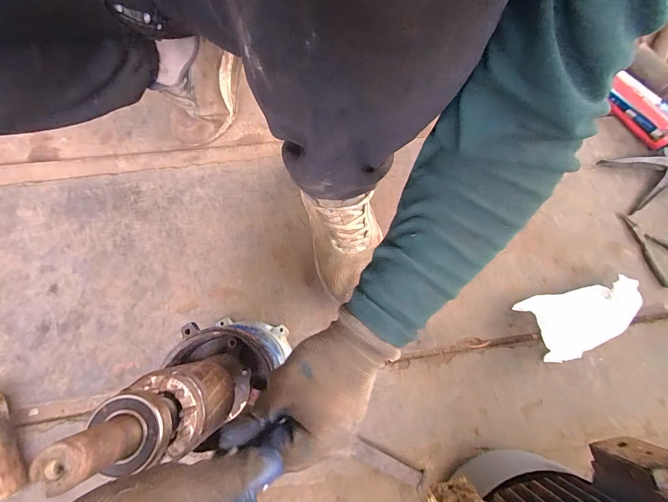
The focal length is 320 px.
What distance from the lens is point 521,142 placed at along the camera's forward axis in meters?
0.221

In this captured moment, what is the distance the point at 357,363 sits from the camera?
0.856 ft

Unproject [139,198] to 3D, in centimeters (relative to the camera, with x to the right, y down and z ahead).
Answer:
(-36.1, -9.8, 60.0)

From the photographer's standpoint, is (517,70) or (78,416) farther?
(78,416)

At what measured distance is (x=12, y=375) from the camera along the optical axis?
1.711 ft

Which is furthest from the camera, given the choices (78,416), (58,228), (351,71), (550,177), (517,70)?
(58,228)

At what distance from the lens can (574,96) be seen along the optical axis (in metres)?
0.190

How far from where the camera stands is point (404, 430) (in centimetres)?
51.4

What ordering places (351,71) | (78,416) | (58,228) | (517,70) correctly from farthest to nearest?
1. (58,228)
2. (78,416)
3. (517,70)
4. (351,71)

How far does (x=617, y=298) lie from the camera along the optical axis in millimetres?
530

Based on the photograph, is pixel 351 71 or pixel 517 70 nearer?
pixel 351 71

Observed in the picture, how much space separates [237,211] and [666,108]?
0.831 m

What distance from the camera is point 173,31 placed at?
14.91 inches

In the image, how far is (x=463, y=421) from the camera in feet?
1.714

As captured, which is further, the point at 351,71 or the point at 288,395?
the point at 288,395

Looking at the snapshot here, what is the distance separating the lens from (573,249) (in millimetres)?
596

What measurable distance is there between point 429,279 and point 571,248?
0.499 meters

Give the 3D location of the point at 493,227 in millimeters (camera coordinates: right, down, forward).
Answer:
(123, -18, 248)

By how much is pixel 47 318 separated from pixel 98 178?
0.262 meters

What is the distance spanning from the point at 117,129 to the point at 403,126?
67.1 cm

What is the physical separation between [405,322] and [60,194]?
26.58 inches

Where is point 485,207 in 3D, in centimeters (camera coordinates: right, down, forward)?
(11.3, -3.3, 24.1)

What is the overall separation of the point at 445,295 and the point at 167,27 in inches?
16.63
